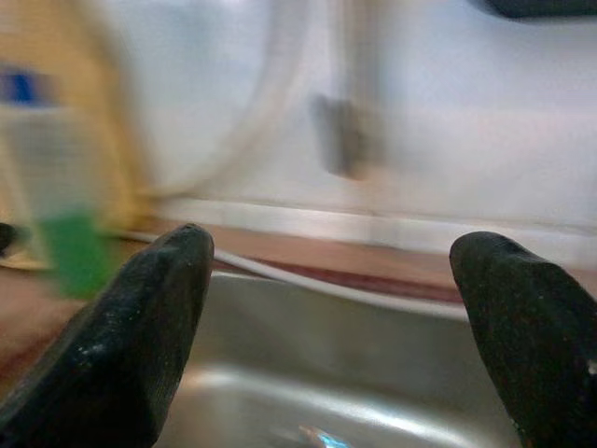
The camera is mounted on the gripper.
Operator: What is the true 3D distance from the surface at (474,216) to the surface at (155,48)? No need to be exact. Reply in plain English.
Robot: Straight-line distance, the surface at (474,216) to the surface at (155,48): 389 mm.
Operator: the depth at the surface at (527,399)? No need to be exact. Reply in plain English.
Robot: The surface at (527,399) has a depth from the camera of 70 mm.
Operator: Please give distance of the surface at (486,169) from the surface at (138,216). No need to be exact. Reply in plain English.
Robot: The Euclidean distance from the surface at (486,169) to the surface at (138,216) measures 400 mm.
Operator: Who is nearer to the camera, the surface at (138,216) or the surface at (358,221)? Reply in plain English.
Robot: For the surface at (138,216) versus the surface at (358,221), closer to the camera is the surface at (358,221).
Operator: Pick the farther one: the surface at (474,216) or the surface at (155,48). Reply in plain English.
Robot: Between the surface at (474,216) and the surface at (155,48), the one lying at greater depth is the surface at (155,48).
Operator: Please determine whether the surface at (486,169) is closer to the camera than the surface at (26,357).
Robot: No
